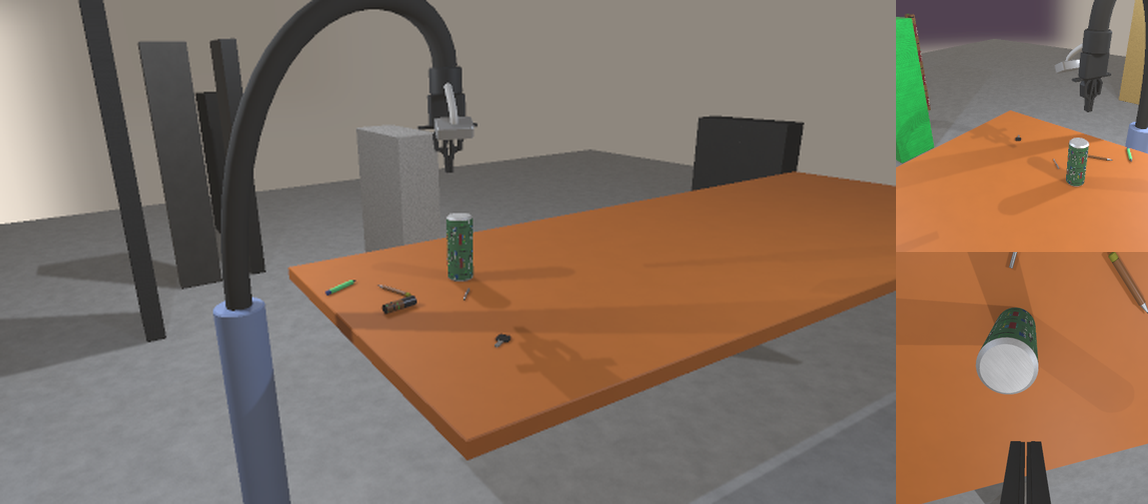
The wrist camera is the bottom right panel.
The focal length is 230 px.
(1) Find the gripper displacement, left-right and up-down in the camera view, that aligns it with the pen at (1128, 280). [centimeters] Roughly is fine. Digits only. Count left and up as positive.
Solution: -12, +6
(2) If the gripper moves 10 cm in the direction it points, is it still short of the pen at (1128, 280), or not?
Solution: Yes.
